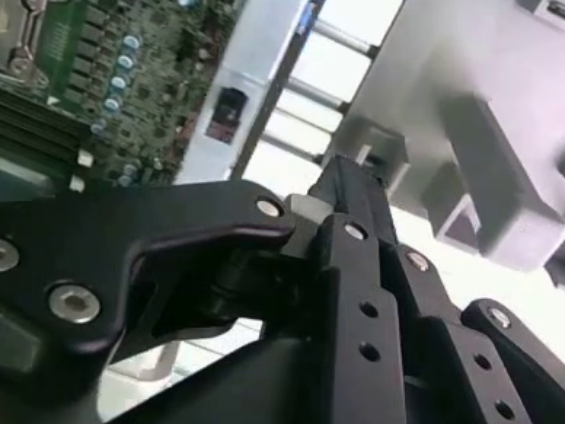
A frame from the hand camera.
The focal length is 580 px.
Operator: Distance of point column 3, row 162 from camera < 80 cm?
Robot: Yes.
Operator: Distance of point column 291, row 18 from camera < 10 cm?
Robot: No.
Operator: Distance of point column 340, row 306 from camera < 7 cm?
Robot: No.
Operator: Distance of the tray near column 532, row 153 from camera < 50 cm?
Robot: Yes.
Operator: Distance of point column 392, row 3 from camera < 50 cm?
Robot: Yes.
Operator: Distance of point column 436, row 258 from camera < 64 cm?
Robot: Yes.
